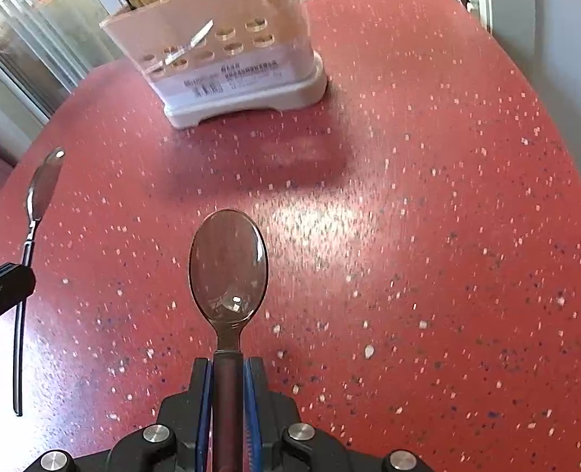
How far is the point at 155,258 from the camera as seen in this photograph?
21.6 centimetres

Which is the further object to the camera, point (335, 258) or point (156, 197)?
point (156, 197)

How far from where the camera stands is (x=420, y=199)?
18.9cm

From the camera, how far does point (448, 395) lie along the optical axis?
127mm

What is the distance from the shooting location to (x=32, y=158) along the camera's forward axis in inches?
17.13

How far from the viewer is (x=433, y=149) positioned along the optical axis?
209mm

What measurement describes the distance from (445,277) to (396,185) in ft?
0.22

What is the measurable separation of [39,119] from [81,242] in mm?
1096

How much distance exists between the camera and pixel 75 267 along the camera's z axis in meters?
0.24

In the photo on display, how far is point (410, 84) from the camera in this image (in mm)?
256

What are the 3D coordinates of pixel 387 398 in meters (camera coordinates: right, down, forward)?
(0.046, 0.070, 0.134)

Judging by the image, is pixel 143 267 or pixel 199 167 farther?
pixel 199 167

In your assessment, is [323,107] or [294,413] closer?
[294,413]

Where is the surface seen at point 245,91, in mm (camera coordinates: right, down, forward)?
(-33, -123, 263)

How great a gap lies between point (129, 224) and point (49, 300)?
0.10m

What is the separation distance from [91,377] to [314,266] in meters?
0.16

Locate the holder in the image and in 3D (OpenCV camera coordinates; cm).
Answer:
(234, 61), at (-3.7, -14.0, 23.7)

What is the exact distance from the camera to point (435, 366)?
13.6 cm
